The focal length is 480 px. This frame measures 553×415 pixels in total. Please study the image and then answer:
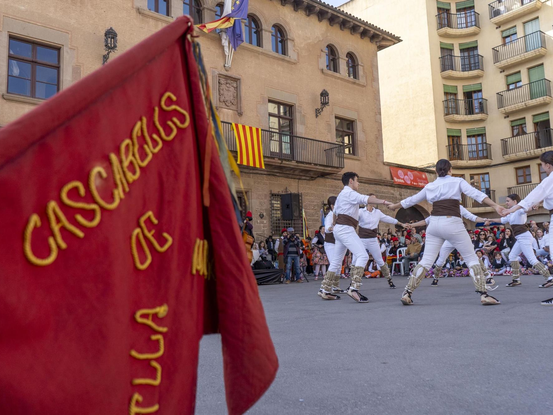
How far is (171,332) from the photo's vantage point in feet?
4.81

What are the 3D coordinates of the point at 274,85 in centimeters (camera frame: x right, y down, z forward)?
(-8, -492, 1920)

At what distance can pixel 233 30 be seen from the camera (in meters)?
17.2

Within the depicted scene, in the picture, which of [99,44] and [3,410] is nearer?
[3,410]

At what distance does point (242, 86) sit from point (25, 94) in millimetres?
7598

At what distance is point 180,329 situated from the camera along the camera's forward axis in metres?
1.49

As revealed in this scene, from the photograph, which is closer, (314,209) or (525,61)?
(314,209)

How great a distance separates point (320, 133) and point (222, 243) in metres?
19.3

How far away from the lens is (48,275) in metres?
1.14

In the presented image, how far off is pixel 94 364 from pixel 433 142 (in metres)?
31.1

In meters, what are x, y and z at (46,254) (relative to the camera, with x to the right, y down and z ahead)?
(-0.55, 0.11, 1.14)

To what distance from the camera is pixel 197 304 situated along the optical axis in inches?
62.7

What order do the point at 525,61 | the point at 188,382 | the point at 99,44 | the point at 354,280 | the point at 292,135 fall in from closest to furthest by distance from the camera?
the point at 188,382, the point at 354,280, the point at 99,44, the point at 292,135, the point at 525,61

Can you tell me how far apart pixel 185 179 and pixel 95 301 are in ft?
1.63

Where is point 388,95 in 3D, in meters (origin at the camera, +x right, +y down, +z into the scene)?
(7.80, -7.80, 33.11)

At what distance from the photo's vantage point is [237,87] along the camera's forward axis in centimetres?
1805

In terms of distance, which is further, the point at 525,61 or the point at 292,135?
the point at 525,61

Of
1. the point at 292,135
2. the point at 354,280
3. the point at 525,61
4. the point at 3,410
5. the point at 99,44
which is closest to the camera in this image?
the point at 3,410

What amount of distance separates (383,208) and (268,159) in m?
6.87

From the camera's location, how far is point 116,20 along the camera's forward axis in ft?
50.6

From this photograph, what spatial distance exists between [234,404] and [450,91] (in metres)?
33.1

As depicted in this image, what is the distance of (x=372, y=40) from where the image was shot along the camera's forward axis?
76.7ft

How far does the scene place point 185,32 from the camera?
1.57 metres
